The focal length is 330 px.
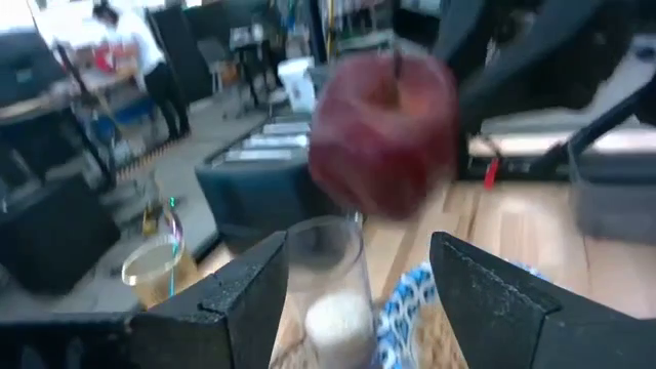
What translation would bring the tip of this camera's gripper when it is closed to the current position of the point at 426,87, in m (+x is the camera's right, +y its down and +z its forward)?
(0.024, -0.054, 0.007)

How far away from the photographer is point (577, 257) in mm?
394

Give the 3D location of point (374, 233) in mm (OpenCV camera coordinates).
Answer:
(69, 72, 526)

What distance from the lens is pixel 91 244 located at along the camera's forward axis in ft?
7.361

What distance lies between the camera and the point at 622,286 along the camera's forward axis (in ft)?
1.145

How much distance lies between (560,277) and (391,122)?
38.5cm

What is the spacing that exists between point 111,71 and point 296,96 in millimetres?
1890

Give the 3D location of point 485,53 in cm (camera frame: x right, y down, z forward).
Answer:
(8.3, -7.2, 17.6)

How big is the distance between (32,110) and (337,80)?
3202 millimetres

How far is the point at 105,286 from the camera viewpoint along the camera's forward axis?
2.014 m

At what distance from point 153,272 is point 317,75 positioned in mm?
905

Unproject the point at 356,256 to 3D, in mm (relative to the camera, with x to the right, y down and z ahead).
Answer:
(20, 55, 263)

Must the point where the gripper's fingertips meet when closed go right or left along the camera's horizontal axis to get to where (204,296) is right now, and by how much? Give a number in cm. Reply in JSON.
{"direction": "left", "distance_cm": 3.5}

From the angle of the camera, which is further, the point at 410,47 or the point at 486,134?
the point at 486,134

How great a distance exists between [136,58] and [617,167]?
4001mm

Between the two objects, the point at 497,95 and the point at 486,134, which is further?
the point at 486,134

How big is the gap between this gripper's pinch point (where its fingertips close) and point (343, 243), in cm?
20.1

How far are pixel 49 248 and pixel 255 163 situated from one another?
2.207 metres

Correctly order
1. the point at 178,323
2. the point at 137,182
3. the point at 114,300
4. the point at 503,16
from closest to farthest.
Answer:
the point at 178,323, the point at 503,16, the point at 114,300, the point at 137,182

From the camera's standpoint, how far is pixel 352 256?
0.300 m

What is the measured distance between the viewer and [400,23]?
225 mm

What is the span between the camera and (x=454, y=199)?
55.7cm

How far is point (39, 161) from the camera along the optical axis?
9.387 feet

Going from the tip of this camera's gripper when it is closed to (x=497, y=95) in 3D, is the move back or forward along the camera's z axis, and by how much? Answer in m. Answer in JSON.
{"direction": "forward", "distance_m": 0.029}

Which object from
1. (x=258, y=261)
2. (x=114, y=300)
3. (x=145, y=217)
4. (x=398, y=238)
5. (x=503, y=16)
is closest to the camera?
(x=258, y=261)

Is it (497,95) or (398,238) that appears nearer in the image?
(497,95)

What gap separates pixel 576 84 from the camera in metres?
0.149
